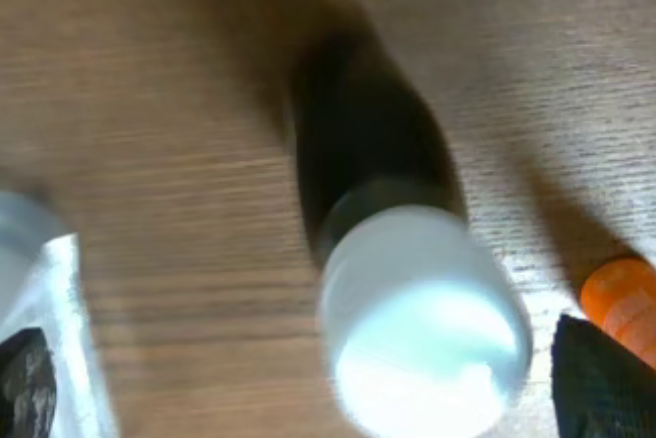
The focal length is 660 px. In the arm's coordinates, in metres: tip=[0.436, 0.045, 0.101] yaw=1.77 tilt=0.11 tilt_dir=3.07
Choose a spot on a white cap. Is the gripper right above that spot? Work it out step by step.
White cap: pixel (424, 319)
Going straight down, the gripper lands at: (268, 126)
Gap right in the picture ≈ 0.021 m
Gap up in the picture ≈ 0.009 m (as if seen from straight overhead; perspective puts the point's pixel below the landing spot)
Picture right, in the arm's axes = (cos(yaw), sin(yaw)) = (cos(1.77), sin(1.77)) = (-0.198, 0.980)
Picture up, in the arm's axes = (-sin(yaw), cos(yaw)) = (-0.980, -0.198)
Move = gap right * picture right + gap up * picture up = 0.021 * (-0.198, 0.980) + 0.009 * (-0.980, -0.198) = (-0.013, 0.019) m
Target = tip + move = (0.436, 0.045) + (-0.013, 0.019) = (0.423, 0.064) m
Length of the move = sqrt((-0.013)^2 + 0.019^2) = 0.023 m
Lined up (within 0.02 m)? 0.023 >= 0.02, so no
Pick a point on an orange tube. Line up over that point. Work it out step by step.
Orange tube: pixel (638, 309)
Going straight down, the gripper lands at: (268, 126)
Gap right in the picture ≈ 0.111 m
Gap up in the picture ≈ -0.050 m
Picture right, in the arm's axes = (cos(yaw), sin(yaw)) = (cos(1.77), sin(1.77)) = (-0.198, 0.980)
Picture up, in the arm's axes = (-sin(yaw), cos(yaw)) = (-0.980, -0.198)
Move = gap right * picture right + gap up * picture up = 0.111 * (-0.198, 0.980) + (-0.050) * (-0.980, -0.198) = (0.027, 0.119) m
Target = tip + move = (0.436, 0.045) + (0.027, 0.119) = (0.463, 0.164) m
Length of the move = sqrt(0.027^2 + 0.119^2) = 0.122 m
Lined up to begin with (within 0.02 m)? 0.122 >= 0.02, so no
